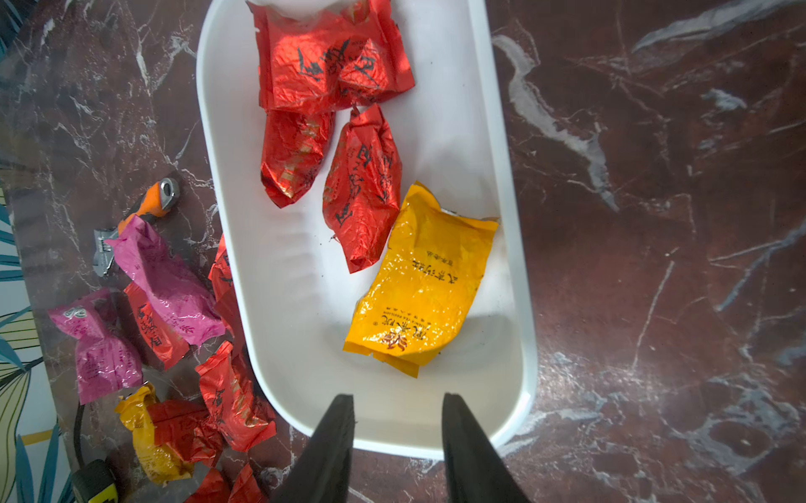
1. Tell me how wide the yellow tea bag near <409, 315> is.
~56 millimetres
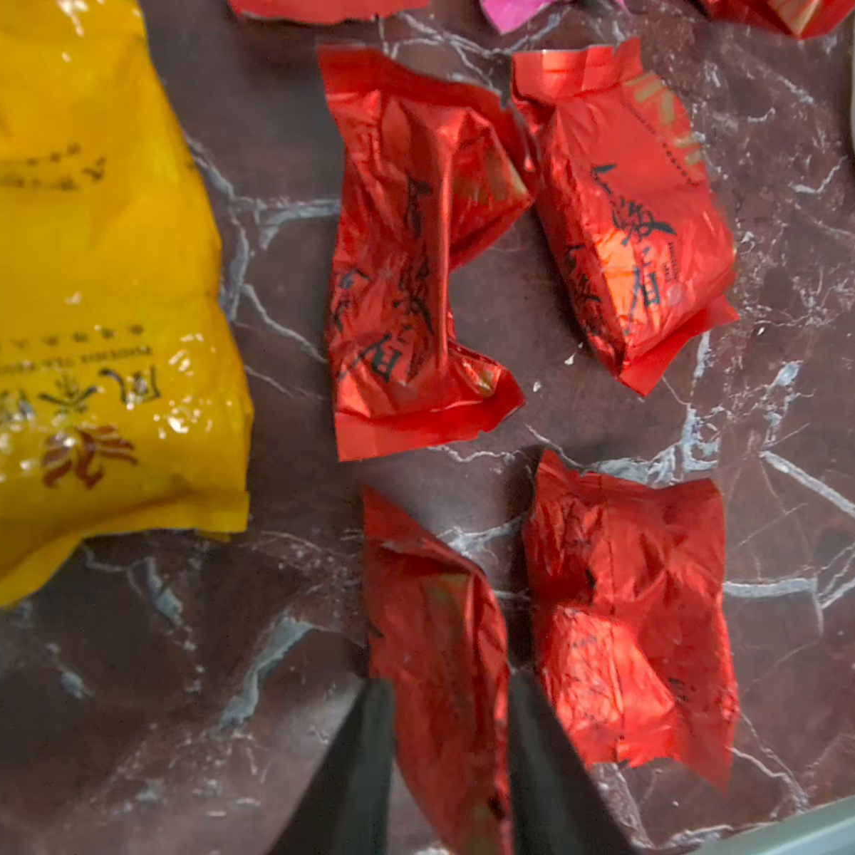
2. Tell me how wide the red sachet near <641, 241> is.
~52 millimetres
